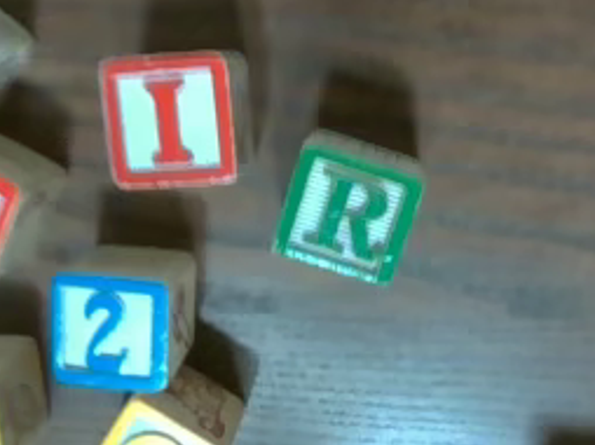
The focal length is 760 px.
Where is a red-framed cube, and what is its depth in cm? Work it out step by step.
Location: (169, 94)
Opposite edges: (105, 124), (243, 117)
Span in the image = √((243 − 105)² + (124 − 117)²) = 138 px
True span ≈ 3.2 cm
Distance from the camera = focal length × true span / span in the image = 760 × 3.2 / 138 = 17.6 cm
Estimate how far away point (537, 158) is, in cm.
20.3
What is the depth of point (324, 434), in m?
0.23
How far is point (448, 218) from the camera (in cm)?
20.8
